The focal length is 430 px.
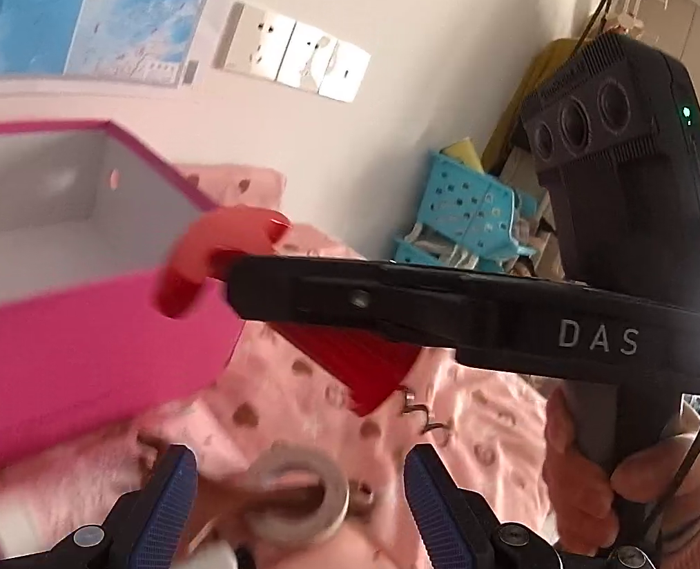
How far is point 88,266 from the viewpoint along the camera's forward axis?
0.307 meters

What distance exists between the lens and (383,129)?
0.726m

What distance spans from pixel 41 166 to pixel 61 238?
7.2cm

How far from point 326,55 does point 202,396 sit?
0.476 meters

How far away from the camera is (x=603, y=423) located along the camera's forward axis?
0.400 feet

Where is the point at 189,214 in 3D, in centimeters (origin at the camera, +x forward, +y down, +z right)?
(27.6, -5.1, -10.9)

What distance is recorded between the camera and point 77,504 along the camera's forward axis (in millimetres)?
137

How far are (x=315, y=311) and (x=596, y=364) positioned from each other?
0.066m

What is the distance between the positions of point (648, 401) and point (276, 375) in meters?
0.250

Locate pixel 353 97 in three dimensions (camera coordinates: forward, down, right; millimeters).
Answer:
(618, -293, 11)

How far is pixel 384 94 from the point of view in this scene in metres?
0.673

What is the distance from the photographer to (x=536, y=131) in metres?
0.159

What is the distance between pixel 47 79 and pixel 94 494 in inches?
13.74

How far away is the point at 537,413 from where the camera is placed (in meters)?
0.411

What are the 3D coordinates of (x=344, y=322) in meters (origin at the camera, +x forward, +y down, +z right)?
(0.101, 0.009, -0.001)

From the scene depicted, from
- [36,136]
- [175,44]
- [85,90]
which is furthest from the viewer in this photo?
[175,44]

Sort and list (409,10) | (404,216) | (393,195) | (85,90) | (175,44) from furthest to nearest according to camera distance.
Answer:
(404,216)
(393,195)
(409,10)
(175,44)
(85,90)

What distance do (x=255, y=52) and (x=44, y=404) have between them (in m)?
0.436

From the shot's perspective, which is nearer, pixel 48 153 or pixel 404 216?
pixel 48 153

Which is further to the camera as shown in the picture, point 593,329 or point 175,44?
point 175,44

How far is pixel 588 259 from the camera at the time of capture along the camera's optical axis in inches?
5.70

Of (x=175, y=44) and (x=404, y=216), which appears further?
(x=404, y=216)

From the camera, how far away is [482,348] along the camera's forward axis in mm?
83
